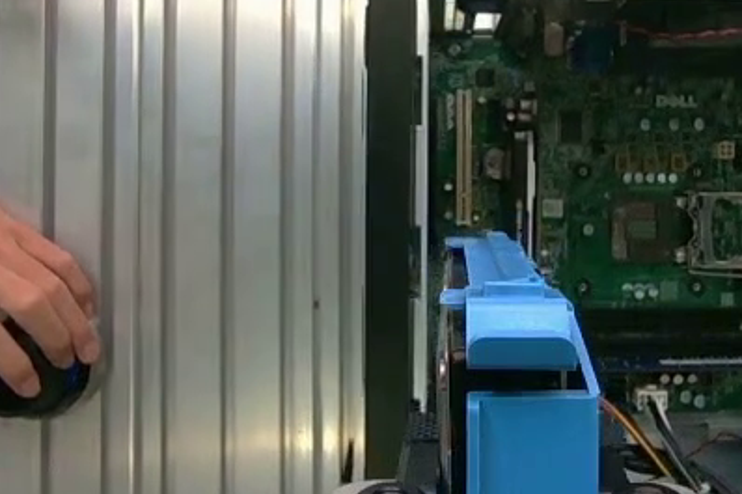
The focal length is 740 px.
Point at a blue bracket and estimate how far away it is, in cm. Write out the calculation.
Position in the image: (530, 439)
Edges: (466, 405), (599, 391)
Apparent size = sqrt((599 - 466)^2 + (405 - 391)^2) = 134 px
Real size ≈ 2.1 cm
Distance from the camera = focal length * real size / apparent size = 740 * 2.1 / 134 = 11.6 cm
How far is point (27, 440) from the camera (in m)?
0.486
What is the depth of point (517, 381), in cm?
12.0
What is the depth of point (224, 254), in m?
0.494
